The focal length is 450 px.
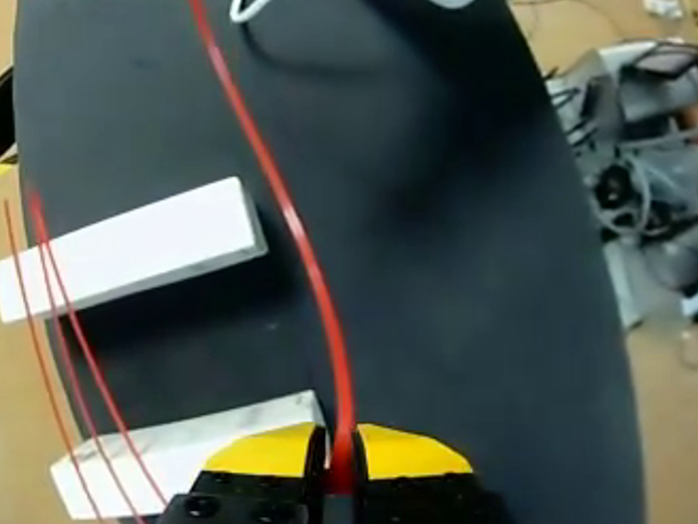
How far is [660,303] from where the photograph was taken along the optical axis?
1100mm

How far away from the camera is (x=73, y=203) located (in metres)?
0.469

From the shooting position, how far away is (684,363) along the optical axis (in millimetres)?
1322

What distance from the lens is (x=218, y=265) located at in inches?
17.14

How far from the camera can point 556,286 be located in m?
0.505

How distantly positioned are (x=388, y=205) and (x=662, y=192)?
103.6 cm

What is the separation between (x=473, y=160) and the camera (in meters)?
0.505

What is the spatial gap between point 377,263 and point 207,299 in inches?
7.52

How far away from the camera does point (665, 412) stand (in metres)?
1.308

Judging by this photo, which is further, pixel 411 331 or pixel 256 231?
pixel 411 331

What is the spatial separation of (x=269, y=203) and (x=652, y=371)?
4.926 ft

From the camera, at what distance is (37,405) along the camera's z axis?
1.185 meters

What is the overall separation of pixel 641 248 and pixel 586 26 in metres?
0.903

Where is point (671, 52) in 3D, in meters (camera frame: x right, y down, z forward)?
(0.896, -0.560, 0.909)

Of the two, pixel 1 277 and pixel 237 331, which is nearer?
pixel 1 277

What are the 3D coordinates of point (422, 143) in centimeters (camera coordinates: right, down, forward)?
(8.5, -13.5, 50.2)

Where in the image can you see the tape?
(318,280)

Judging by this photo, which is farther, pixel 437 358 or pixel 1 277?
pixel 437 358
